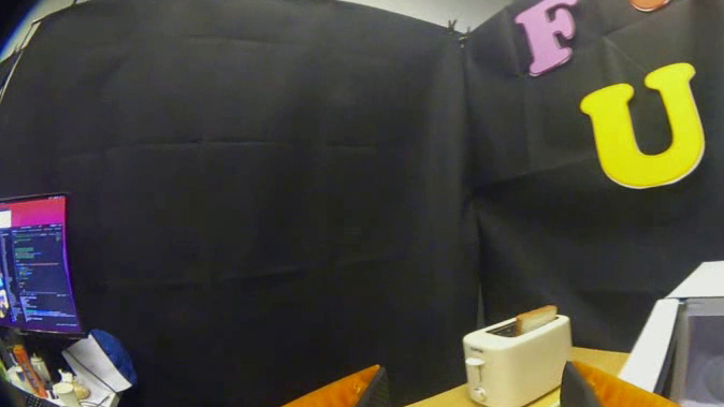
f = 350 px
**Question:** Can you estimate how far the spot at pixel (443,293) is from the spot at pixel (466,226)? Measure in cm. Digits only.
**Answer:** 25.0

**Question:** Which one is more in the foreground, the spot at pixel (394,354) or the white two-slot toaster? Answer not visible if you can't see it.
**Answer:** white two-slot toaster

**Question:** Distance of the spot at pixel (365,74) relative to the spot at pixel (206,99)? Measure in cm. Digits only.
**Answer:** 48.6

